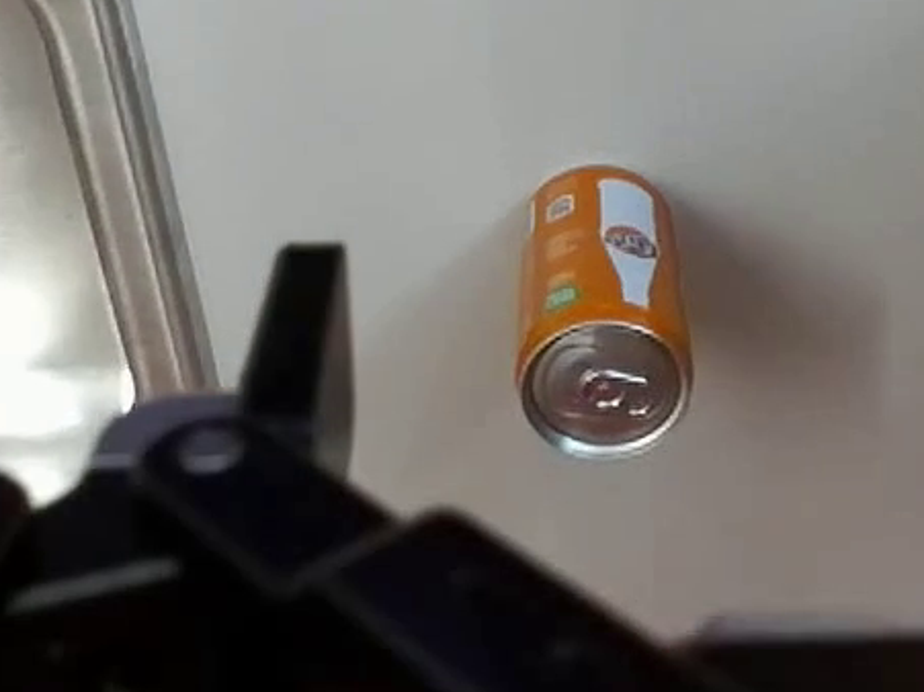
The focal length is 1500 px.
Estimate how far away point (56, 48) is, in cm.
53.8
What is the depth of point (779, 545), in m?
0.63
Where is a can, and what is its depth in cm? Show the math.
Pixel: (607, 349)
Opposite edges: (519, 312), (683, 312)
Span in the image = 683 - 519 = 164 px
Actual span ≈ 5.3 cm
Depth = focal length × actual span / span in the image = 1500 × 5.3 / 164 = 48.5 cm
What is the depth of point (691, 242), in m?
0.56
